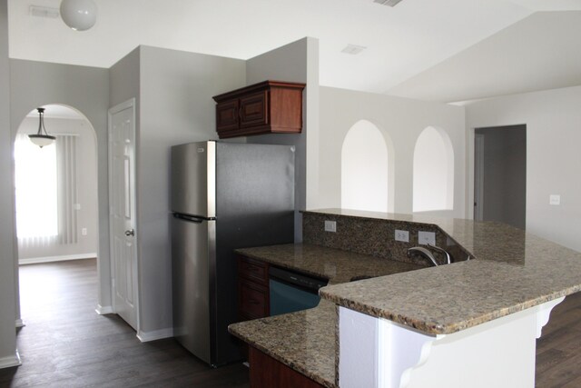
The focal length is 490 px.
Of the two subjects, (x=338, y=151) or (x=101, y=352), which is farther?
(x=338, y=151)

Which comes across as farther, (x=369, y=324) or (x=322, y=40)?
(x=322, y=40)

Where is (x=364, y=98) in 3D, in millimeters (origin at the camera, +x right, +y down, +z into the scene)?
(918, -1182, 6023)

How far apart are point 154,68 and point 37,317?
9.07 feet

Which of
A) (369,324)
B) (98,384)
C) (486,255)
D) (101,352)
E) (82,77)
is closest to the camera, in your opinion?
(369,324)

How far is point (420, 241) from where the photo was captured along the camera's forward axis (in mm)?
2875

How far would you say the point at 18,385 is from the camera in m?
3.23

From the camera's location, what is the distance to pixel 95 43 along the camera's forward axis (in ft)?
17.8

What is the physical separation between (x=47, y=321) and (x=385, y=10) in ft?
16.7

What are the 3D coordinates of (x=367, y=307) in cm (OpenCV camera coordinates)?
(16, 24, 101)

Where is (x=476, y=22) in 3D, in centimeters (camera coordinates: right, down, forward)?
(251, -232, 658)

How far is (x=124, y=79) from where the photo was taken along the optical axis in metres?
4.36

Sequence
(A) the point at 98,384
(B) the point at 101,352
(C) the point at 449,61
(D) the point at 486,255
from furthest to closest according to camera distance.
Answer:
(C) the point at 449,61 > (B) the point at 101,352 > (A) the point at 98,384 > (D) the point at 486,255

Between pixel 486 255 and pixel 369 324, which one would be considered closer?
pixel 369 324

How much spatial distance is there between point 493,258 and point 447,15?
5.53 meters

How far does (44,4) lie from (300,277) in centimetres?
373

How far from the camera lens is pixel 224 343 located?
3.54m

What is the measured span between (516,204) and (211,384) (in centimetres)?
642

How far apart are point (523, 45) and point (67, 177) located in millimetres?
7214

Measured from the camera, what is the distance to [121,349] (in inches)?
153

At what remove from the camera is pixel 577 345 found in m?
3.90

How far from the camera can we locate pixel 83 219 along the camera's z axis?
8.16 meters

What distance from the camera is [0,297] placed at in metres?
3.42
